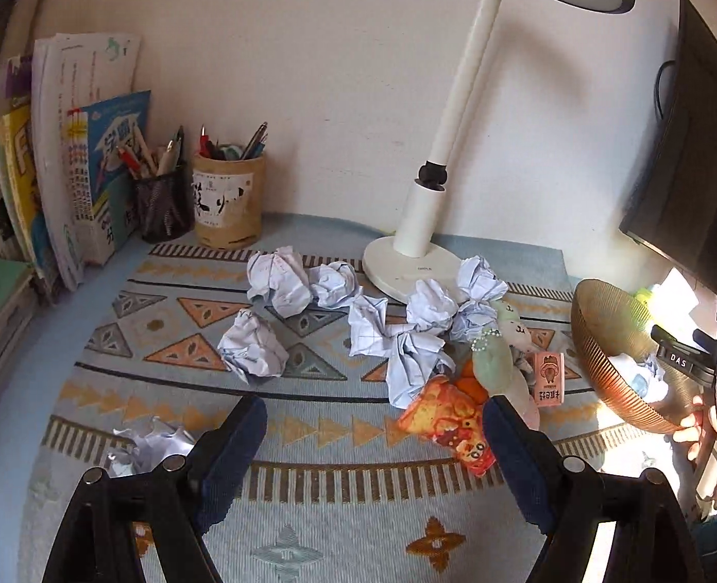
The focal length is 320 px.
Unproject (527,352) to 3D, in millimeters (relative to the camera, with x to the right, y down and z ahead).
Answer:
(177, 62, 293)

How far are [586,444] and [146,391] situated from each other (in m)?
0.423

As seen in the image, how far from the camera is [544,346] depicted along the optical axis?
0.356 metres

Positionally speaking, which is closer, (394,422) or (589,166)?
(394,422)

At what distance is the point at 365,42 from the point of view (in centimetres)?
31.8

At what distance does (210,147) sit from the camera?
323mm

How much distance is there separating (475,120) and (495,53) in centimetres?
11.5

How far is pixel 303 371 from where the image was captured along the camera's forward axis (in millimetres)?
265

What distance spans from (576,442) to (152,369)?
41.3cm

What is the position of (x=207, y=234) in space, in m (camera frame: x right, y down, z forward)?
(-0.193, -0.075, 0.369)

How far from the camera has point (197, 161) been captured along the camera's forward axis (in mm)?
321

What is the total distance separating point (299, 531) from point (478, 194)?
491 mm

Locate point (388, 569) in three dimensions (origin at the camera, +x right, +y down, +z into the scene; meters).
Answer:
(0.017, 0.175, 0.143)

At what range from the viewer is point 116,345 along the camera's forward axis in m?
0.234

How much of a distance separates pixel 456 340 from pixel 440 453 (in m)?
0.137

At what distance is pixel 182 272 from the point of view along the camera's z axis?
33.7 centimetres

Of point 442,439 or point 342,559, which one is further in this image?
point 442,439

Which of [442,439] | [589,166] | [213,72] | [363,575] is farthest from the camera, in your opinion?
[589,166]

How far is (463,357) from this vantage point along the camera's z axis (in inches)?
12.42

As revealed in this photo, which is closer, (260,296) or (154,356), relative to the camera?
(154,356)

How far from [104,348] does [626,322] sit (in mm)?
691

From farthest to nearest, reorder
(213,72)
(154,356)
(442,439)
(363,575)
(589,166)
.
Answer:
(589,166)
(213,72)
(154,356)
(442,439)
(363,575)

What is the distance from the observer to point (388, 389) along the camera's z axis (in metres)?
0.252
